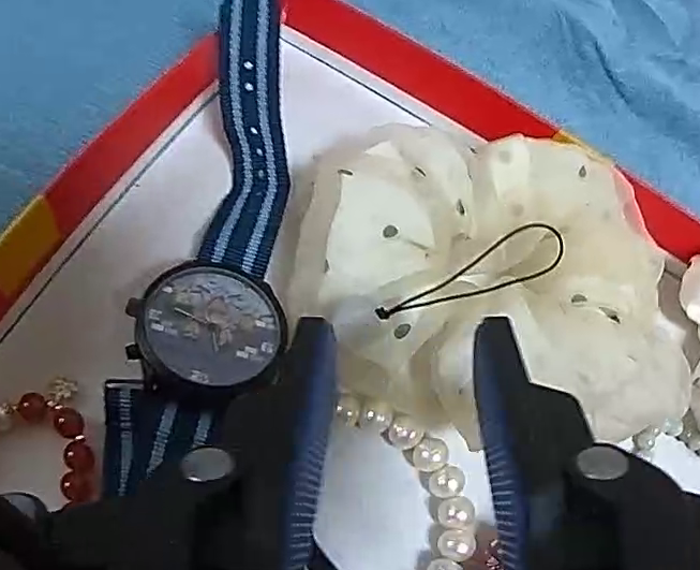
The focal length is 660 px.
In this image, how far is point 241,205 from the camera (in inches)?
7.59

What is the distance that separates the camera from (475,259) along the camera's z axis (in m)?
0.17

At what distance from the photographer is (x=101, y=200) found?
18.2 cm

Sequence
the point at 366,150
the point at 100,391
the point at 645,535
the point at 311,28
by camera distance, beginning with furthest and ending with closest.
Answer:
the point at 311,28, the point at 366,150, the point at 100,391, the point at 645,535

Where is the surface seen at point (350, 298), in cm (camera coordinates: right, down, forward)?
(0.0, 0.4, 16.6)

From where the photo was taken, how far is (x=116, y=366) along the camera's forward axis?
167 mm

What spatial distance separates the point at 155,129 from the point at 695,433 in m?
0.21

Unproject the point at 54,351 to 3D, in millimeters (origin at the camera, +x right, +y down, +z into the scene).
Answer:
(-78, 20, 163)

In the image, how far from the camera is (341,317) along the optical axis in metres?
0.17

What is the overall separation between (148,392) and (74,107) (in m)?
0.10

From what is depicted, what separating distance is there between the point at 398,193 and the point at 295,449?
10.0 cm

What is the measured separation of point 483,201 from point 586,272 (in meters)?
0.04

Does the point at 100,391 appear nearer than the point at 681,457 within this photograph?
Yes

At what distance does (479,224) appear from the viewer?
0.18m

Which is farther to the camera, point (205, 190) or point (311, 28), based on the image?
point (311, 28)

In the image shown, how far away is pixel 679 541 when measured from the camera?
2.57 inches

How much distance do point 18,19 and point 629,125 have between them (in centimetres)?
26.5

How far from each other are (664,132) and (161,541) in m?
0.29

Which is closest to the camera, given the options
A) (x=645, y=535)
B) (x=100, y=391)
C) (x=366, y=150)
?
(x=645, y=535)

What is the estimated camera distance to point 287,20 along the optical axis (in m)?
0.23

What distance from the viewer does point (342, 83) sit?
0.758 ft

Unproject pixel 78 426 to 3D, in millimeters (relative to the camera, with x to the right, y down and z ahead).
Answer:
(-68, 38, 154)

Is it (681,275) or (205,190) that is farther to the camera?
(681,275)
